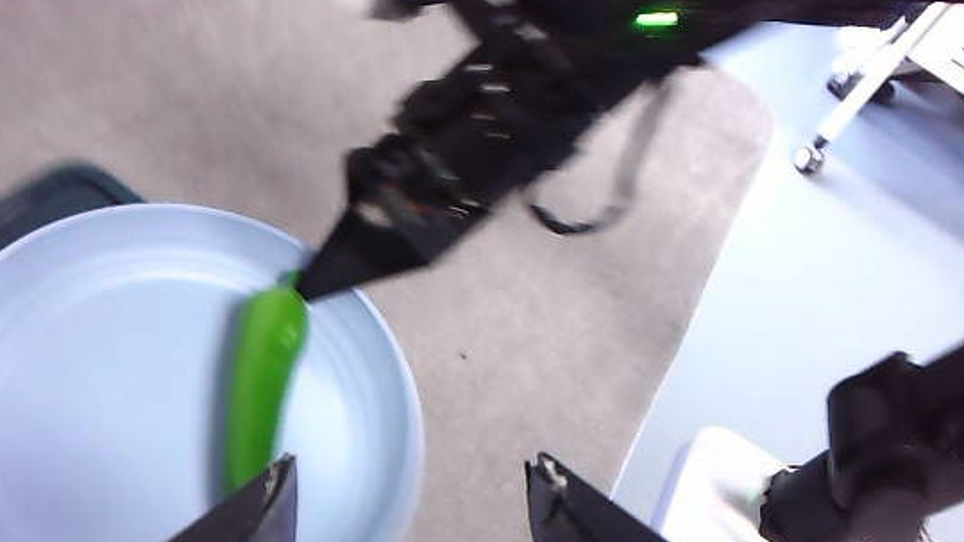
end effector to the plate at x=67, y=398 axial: 18.8 centimetres
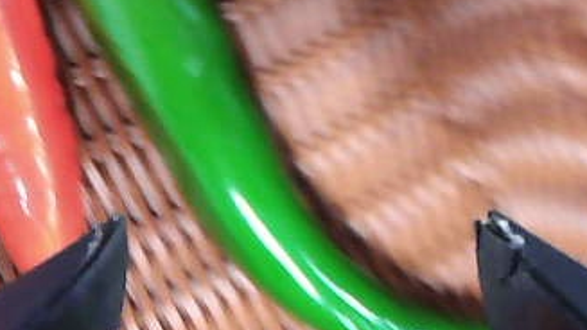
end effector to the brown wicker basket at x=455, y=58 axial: 8.5 centimetres
